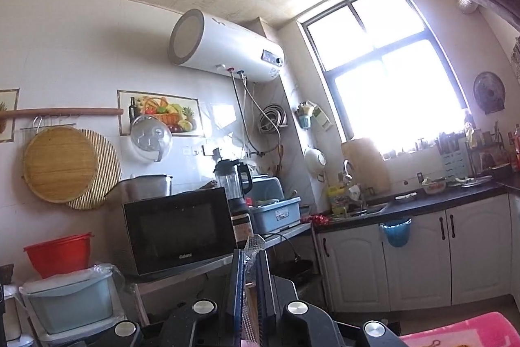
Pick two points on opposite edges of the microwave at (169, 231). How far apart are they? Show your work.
Physical span ≈ 25.7 cm
Opposite edges: (162, 197), (177, 267)
Span in pixels = √((177 - 162)² + (267 - 197)²) = 72 px
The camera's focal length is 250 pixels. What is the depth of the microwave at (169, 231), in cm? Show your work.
Distance from the camera = focal length × physical span / span in pixels = 250 × 25.7 / 72 = 89.2 cm
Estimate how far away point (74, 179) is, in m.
0.942
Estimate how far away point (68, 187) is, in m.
0.912
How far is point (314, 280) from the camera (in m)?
1.494
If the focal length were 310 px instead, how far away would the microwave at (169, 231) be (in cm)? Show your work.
Distance from the camera = focal length × physical span / span in pixels = 310 × 25.7 / 72 = 110.7 cm
